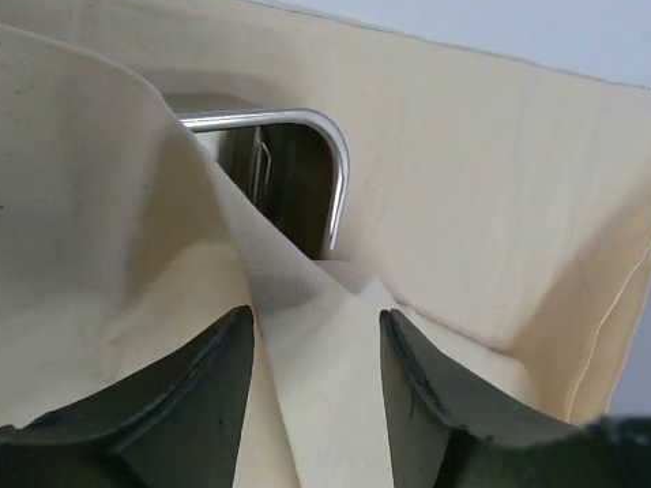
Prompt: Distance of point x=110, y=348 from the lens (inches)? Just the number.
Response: 6.7

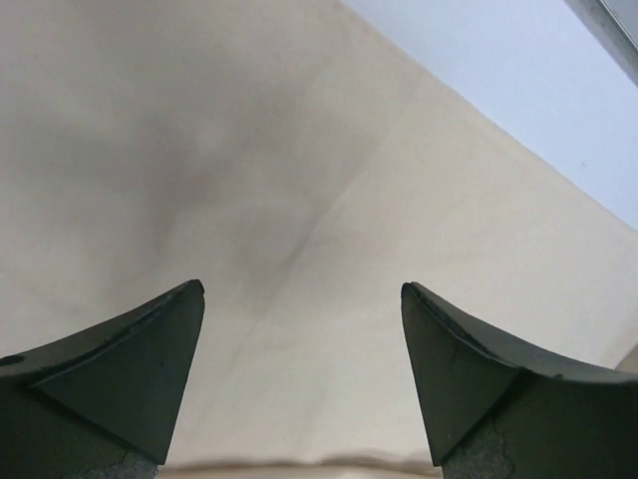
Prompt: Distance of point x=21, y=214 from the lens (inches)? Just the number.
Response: 6.3

